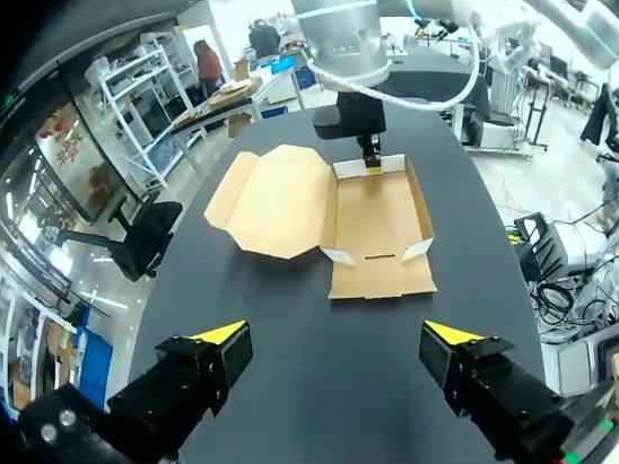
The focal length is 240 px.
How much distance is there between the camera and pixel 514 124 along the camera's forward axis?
110.4cm

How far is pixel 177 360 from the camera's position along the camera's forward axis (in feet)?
0.21

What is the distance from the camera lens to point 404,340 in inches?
9.99

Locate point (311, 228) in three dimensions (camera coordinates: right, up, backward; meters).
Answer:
(0.002, 0.005, -0.340)

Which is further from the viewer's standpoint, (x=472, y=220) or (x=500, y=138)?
(x=500, y=138)

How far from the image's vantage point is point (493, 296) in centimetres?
24.3

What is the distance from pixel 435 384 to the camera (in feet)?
0.68

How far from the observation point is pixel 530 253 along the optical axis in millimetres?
781

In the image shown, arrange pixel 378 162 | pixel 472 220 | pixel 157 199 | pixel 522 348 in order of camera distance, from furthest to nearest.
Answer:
pixel 157 199
pixel 378 162
pixel 472 220
pixel 522 348

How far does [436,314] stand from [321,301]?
0.519 feet

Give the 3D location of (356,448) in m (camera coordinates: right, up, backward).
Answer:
(0.045, -0.248, -0.183)

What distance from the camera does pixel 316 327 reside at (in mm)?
298

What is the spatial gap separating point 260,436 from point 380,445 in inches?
5.99

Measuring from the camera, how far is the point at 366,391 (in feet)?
0.75

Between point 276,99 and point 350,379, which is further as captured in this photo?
point 276,99

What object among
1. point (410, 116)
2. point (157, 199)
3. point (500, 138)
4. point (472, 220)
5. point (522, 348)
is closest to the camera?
point (522, 348)

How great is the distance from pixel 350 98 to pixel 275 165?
6.89 inches

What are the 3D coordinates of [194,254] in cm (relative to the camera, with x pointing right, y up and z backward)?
(-24.7, -4.5, -46.7)

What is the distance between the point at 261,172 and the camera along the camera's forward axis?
393 millimetres

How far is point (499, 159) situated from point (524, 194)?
400mm

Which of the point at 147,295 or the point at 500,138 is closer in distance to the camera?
the point at 500,138

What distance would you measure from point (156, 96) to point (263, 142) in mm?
2765

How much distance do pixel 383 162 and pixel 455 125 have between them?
1.15 metres
